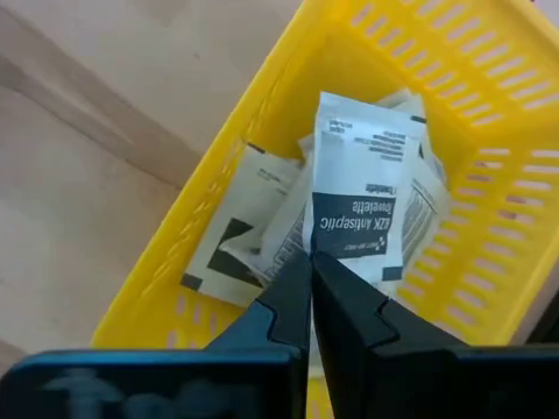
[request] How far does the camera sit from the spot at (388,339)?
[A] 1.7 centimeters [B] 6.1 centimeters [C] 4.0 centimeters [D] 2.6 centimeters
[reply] [B]
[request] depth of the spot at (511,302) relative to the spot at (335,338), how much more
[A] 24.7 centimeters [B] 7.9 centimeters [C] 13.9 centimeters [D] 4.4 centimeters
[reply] [D]
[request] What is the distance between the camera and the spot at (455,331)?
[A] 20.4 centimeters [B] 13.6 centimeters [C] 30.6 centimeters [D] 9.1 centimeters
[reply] [B]
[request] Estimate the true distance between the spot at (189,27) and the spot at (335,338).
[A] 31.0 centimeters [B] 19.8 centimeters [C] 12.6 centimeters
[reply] [C]
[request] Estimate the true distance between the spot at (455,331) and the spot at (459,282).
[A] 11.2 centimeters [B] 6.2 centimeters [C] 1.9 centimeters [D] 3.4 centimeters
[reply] [C]
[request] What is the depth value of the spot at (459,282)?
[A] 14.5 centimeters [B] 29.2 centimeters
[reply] [A]
